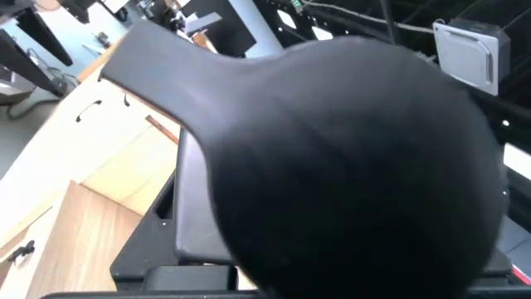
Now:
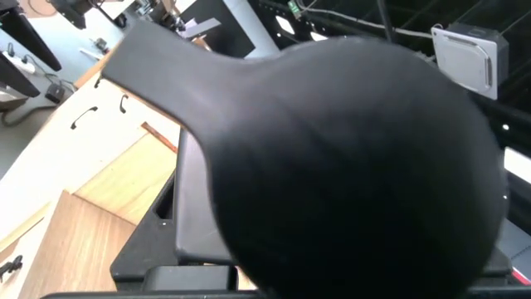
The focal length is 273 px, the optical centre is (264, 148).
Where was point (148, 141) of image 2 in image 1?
[152, 134]
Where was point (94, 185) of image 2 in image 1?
[100, 176]
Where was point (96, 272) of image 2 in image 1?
[103, 257]
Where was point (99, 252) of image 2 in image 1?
[105, 239]
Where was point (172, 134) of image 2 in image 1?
[176, 128]
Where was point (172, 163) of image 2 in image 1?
[175, 155]
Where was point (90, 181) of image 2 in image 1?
[96, 172]
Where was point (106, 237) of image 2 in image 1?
[112, 226]
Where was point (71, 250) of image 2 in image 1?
[80, 236]
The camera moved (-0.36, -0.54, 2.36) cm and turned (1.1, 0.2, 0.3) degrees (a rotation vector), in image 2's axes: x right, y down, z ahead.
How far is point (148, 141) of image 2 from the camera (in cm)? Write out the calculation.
In image 1: (152, 134)
Lens distortion: small
With the camera's turn undone = (152, 134) rotated by (-1.1, -0.2, -0.3) degrees = (151, 140)
Shift in x = 151 - 148 = 3 px, too small to triangulate
Depth ≈ 65.3 cm
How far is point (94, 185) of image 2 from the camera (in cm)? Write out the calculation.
In image 1: (100, 176)
Lens distortion: small
With the camera's turn undone = (100, 176) rotated by (-1.1, -0.2, -0.3) degrees = (99, 182)
Shift in x = 99 - 94 = 5 px, too small to triangulate
Depth ≈ 66.6 cm
